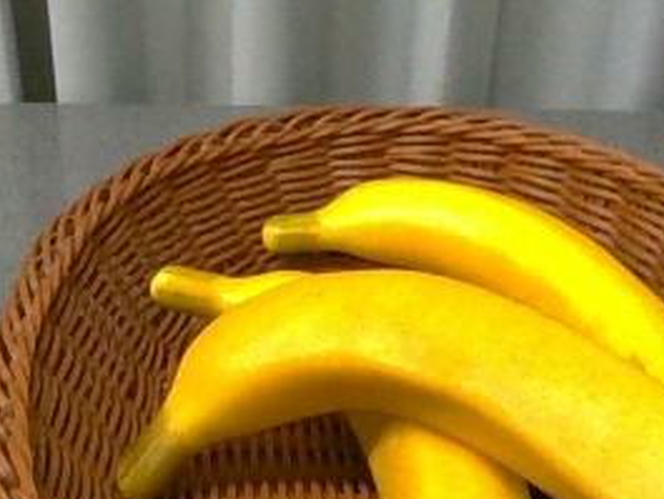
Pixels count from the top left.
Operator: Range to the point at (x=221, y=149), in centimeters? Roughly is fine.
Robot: 41cm
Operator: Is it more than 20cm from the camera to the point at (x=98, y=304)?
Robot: Yes
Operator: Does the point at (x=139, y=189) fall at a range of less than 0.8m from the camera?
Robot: Yes
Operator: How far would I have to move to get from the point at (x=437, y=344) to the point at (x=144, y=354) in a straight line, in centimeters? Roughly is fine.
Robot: 13cm
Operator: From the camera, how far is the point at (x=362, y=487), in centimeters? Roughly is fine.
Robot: 32cm
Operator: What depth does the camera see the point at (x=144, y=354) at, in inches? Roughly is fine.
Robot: 14in
